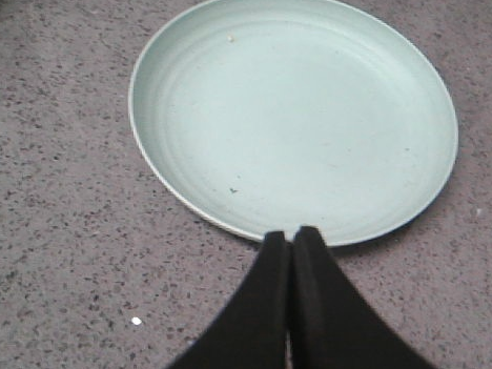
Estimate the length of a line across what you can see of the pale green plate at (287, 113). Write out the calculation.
Real size: about 19.7 cm
Edges: (129, 103), (456, 130)
Size in pixels = sqrt((456 - 129)^2 + (130 - 103)^2) = 328 px
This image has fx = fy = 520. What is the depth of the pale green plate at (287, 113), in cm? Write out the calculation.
Depth = focal length * real size / size in pixels = 520 * 19.7 / 328 = 31.2 cm
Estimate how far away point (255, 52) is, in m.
0.368
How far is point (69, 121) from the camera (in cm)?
31.0
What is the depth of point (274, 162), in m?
0.313
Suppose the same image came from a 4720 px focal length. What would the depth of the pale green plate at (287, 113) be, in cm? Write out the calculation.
Depth = focal length * real size / size in pixels = 4720 * 19.7 / 328 = 283.5 cm
